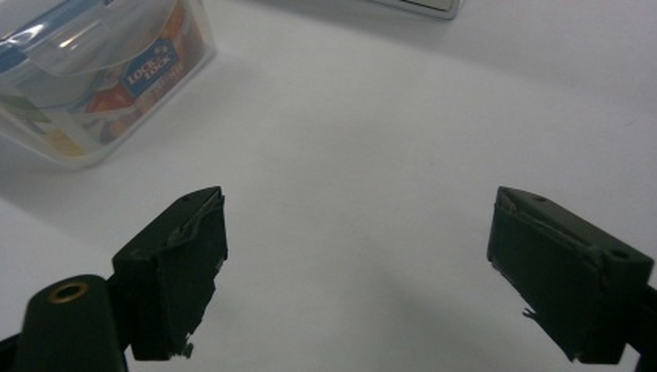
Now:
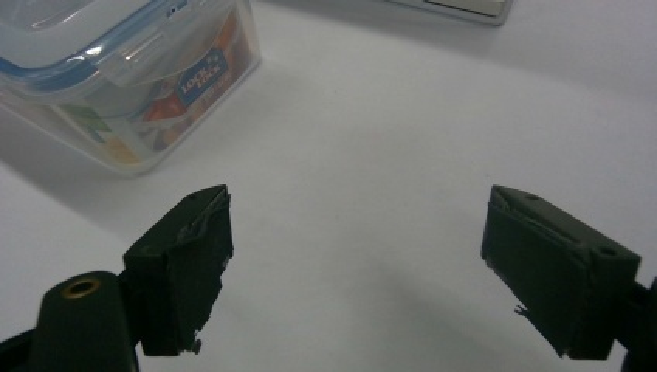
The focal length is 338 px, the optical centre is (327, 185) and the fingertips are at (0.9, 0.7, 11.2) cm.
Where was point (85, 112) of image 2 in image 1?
[20, 102]
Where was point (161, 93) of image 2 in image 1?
[105, 84]
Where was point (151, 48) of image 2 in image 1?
[88, 36]
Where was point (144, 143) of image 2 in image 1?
[90, 135]
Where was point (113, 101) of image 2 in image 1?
[50, 91]
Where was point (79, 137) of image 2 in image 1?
[16, 128]
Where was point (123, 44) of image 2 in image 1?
[55, 31]
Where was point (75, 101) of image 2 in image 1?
[6, 90]
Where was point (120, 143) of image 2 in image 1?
[62, 135]
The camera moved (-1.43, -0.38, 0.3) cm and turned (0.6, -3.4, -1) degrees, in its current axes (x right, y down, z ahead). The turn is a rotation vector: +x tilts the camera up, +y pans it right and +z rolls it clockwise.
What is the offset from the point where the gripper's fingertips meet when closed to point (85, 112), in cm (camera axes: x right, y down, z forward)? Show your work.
Match in image 1: (20, 102)
Lens distortion: small
With the camera's turn undone = (20, 102) rotated by (-0.6, 3.4, 1) degrees = (57, 105)
Parallax in x = 57 - 85 = -28 px
Pixels from centre = 57 - 327 = -270 px
Depth = (focal length × move right - pixels from centre × move ahead) / parallax = (338 × (-1.43) - (-270) × 0.3) / (-28) = (-483.34 - (-81)) / (-28) = -402.34 / (-28) = 14.4 cm
Right of the camera = (x - centre x) × depth / focal length = (85 - 327) × 14.4 / 338 = -10.3 cm
Down from the camera = (y - centre y) × depth / focal length = (112 - 185) × 14.4 / 338 = -3.1 cm
Offset = (right, down, depth) - fingertips = (-10.3, -3.1, 14.4) - (0.9, 0.7, 11.2) = (-11.2, -3.8, 3.2) cm
Between the fingers? no
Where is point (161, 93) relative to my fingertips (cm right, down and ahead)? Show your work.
Match in image 1: (105, 84)
Lens distortion: small
With the camera's turn undone = (105, 84) rotated by (-0.6, 3.4, 1) degrees = (135, 88)
Parallax in x = 135 - 161 = -26 px
Pixels from centre = 135 - 327 = -192 px
Depth = (focal length × move right - pixels from centre × move ahead) / parallax = (338 × (-1.43) - (-192) × 0.3) / (-26) = (-483.34 - (-57.6)) / (-26) = -425.74 / (-26) = 16.4 cm
Right of the camera = (x - centre x) × depth / focal length = (161 - 327) × 16.4 / 338 = -8.1 cm
Down from the camera = (y - centre y) × depth / focal length = (93 - 185) × 16.4 / 338 = -4.5 cm
Offset = (right, down, depth) - fingertips = (-8.1, -4.5, 16.4) - (0.9, 0.7, 11.2) = (-9.0, -5.2, 5.2) cm
Between the fingers? no
